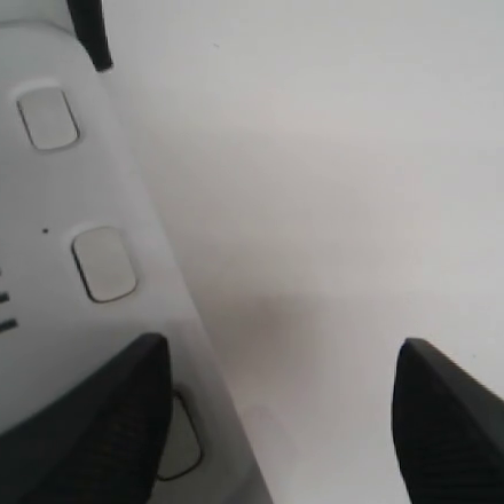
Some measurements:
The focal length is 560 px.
Operator: On the wrist camera, does the arm need to shift up or down to be pointed dead at the switch at (104, 262)?
Robot: up
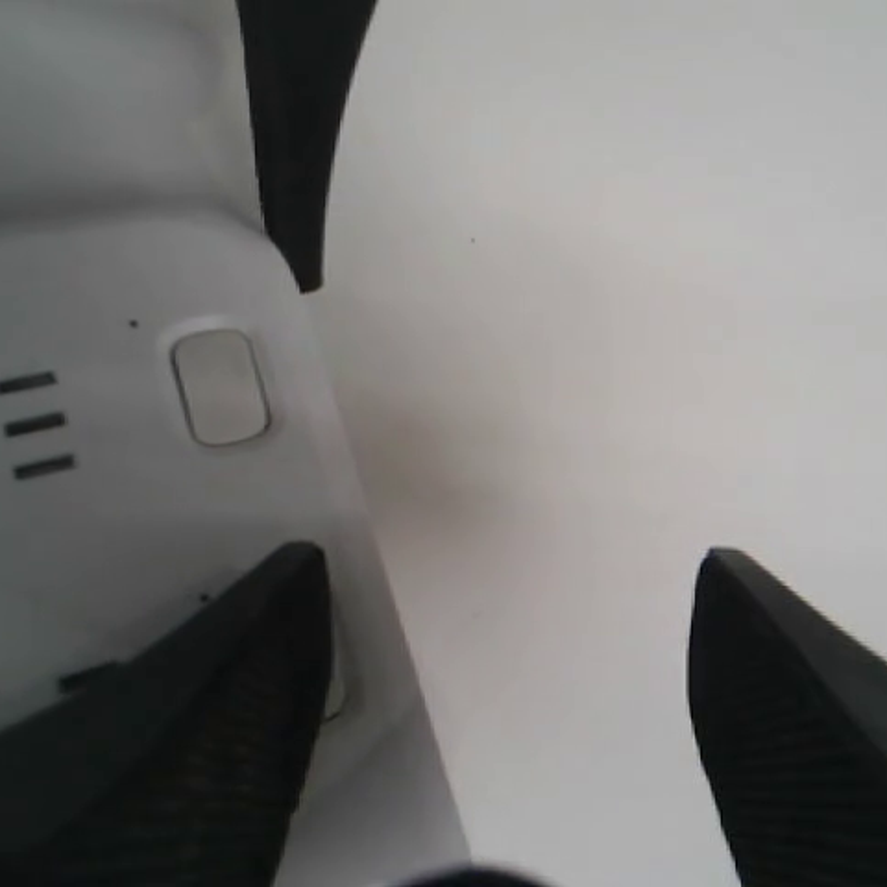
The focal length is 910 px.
Operator: On the wrist camera, does the arm need to shift up or down to be pointed dead at the strip at (34, 470)?
Robot: up
